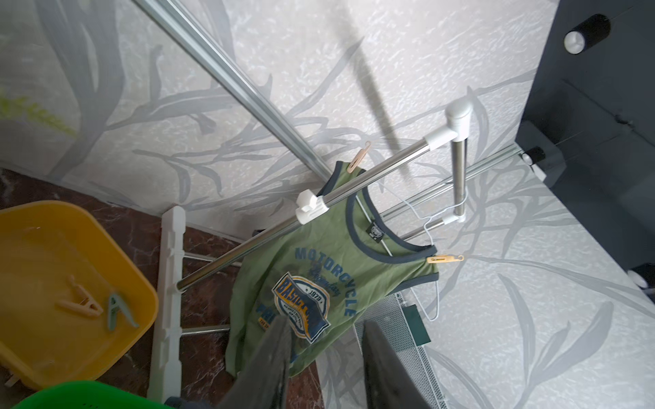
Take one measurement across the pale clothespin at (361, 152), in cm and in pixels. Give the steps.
Physical span: about 8.0 cm
Opposite edges: (347, 172), (370, 142)
Apparent span = sqrt((370 - 347)^2 + (172 - 142)^2) = 38 px
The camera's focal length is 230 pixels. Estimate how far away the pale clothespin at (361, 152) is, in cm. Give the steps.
Depth = focal length * physical span / apparent span = 230 * 8.0 / 38 = 48.4 cm
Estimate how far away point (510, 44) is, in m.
0.485
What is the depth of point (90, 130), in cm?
39.1
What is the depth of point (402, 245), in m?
0.538
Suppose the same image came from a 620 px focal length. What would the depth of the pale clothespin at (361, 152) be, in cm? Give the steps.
Depth = focal length * physical span / apparent span = 620 * 8.0 / 38 = 130.5 cm
